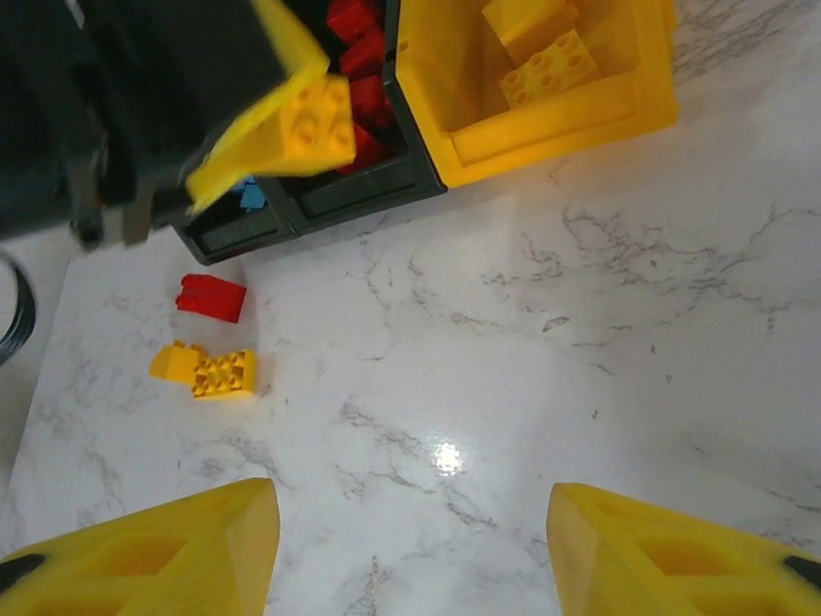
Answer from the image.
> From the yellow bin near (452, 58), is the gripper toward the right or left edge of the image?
left
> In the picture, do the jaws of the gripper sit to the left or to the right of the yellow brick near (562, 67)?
left
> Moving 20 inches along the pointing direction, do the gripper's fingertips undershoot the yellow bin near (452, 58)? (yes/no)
no
